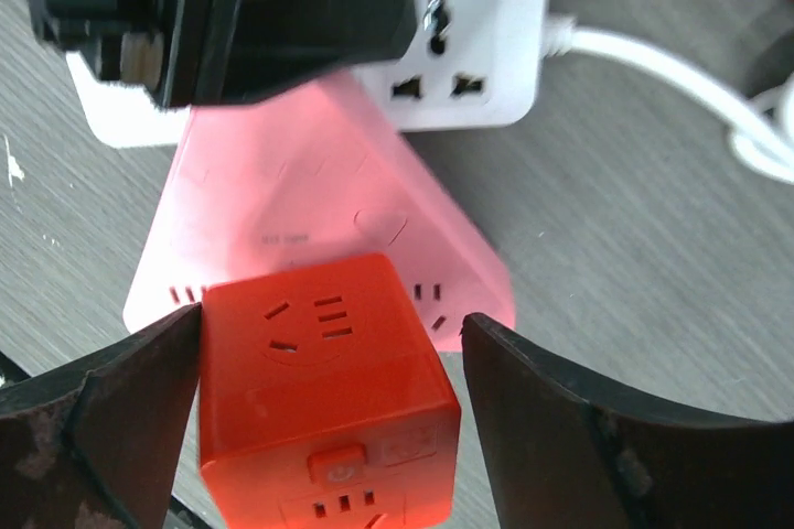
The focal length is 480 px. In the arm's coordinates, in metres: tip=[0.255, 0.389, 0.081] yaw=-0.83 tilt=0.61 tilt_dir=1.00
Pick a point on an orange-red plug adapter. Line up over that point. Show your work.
Orange-red plug adapter: pixel (331, 407)
Where the gripper would land: (332, 320)
Offset right in the image ≈ 0.009 m
Offset up in the image ≈ -0.001 m
Image right, in the arm's axes = (cos(yaw), sin(yaw)) = (cos(-0.83), sin(-0.83)) = (0.675, -0.738)
Image up, in the arm's axes = (-sin(yaw), cos(yaw)) = (0.738, 0.675)
Move = offset right × image right + offset up × image up = 0.009 × (0.675, -0.738) + (-0.001) × (0.738, 0.675) = (0.005, -0.007) m
Goal = tip + move = (0.255, 0.389) + (0.005, -0.007) = (0.260, 0.382) m
Distance to move = √(0.005² + (-0.007)²) = 0.009 m
Lined up already (within 0.02 m)? 0.009 < 0.02, so yes
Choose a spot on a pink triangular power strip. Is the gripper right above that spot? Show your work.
Pink triangular power strip: pixel (302, 187)
Where the gripper would land: (332, 320)
Offset right in the image ≈ -0.010 m
Offset up in the image ≈ 0.041 m
Image right, in the arm's axes = (cos(yaw), sin(yaw)) = (cos(-0.83), sin(-0.83)) = (0.675, -0.738)
Image up, in the arm's axes = (-sin(yaw), cos(yaw)) = (0.738, 0.675)
Move = offset right × image right + offset up × image up = -0.010 × (0.675, -0.738) + 0.041 × (0.738, 0.675) = (0.024, 0.035) m
Goal = tip + move = (0.255, 0.389) + (0.024, 0.035) = (0.279, 0.424) m
Distance to move = √(0.024² + 0.035²) = 0.042 m
Lined up (within 0.02 m)? 0.042 ≥ 0.02, so no
